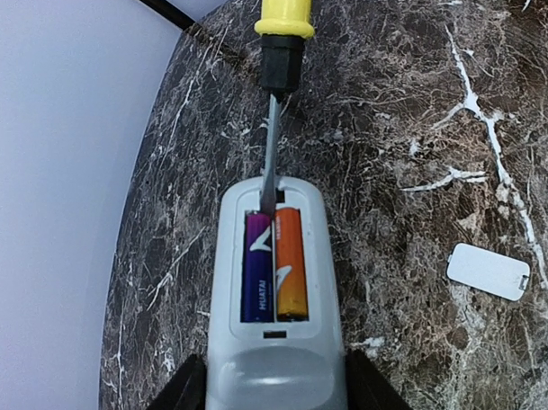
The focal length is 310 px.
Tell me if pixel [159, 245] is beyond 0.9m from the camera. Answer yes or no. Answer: no
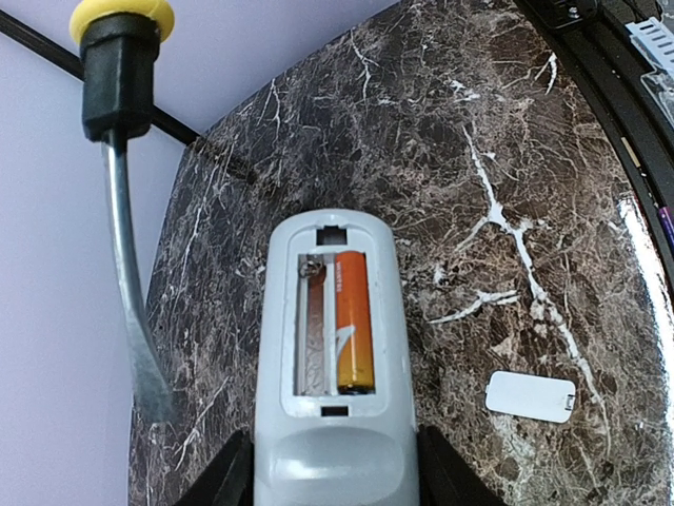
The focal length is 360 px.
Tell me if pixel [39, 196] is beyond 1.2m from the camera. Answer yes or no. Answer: no
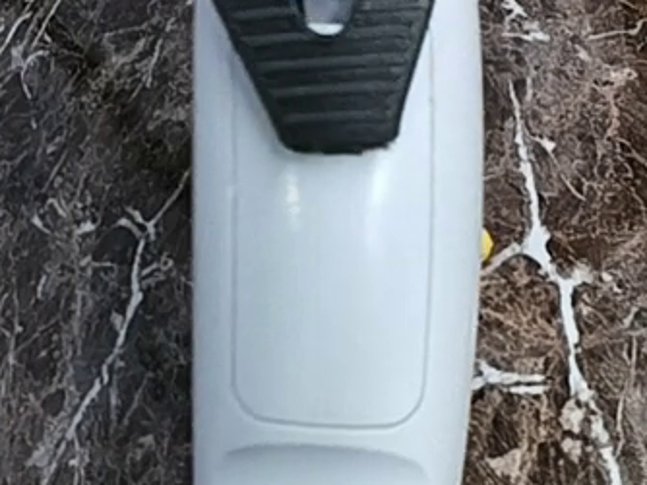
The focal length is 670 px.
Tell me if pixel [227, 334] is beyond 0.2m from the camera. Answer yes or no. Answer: no
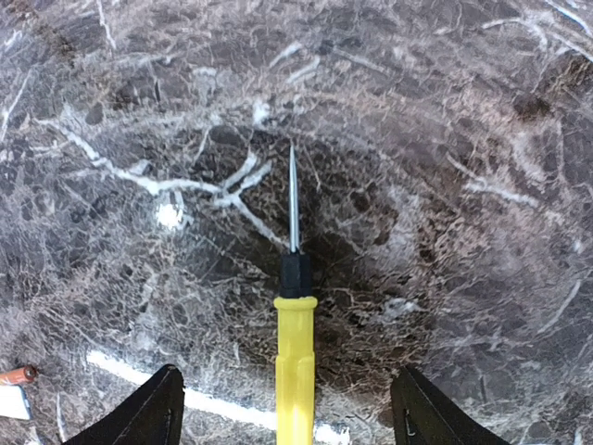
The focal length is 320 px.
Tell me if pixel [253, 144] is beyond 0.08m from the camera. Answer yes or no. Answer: yes
